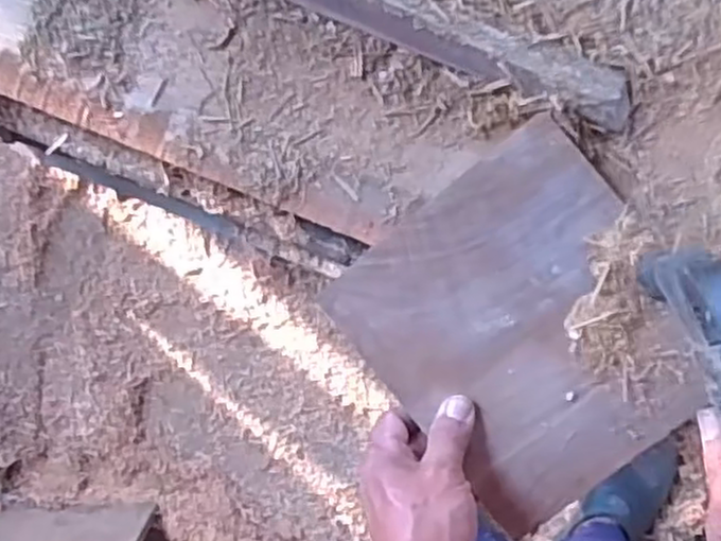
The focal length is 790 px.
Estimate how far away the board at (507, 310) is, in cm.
48.9
